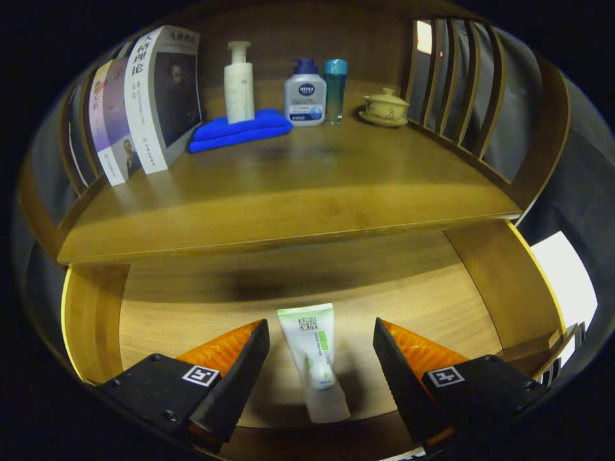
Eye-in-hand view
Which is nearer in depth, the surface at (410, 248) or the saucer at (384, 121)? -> The surface at (410, 248), I think.
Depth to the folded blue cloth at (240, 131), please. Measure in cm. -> It's 23.2 cm away.
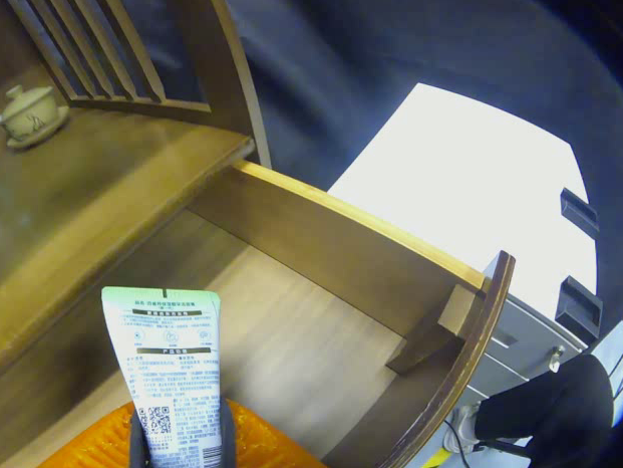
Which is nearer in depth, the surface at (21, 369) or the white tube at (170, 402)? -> The white tube at (170, 402), I think.
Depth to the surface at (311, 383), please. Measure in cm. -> It's 21.0 cm away.
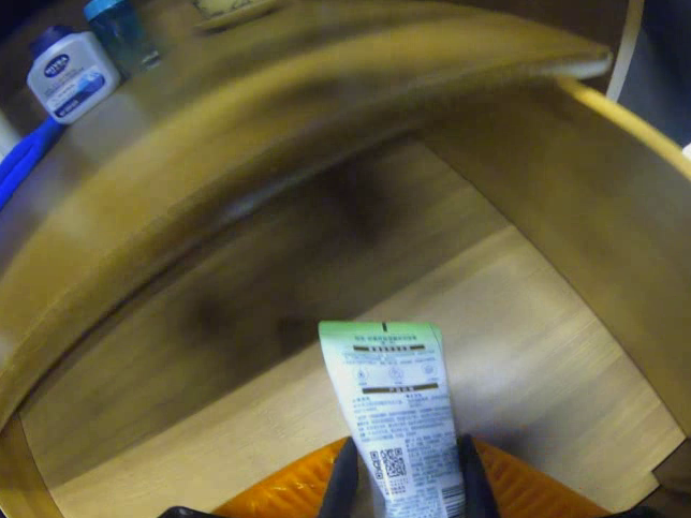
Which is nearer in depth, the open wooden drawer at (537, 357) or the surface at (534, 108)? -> The surface at (534, 108), I think.
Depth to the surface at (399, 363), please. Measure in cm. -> It's 11.7 cm away.
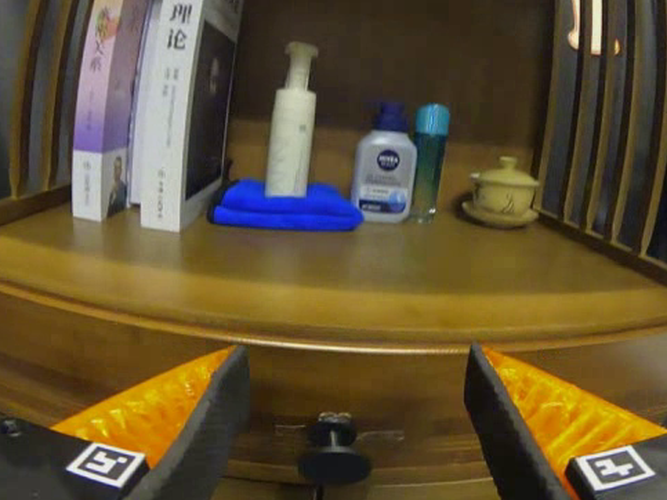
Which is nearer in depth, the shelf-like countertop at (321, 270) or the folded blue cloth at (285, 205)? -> The shelf-like countertop, I think.
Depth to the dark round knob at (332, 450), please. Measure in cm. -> It's 20.5 cm away.
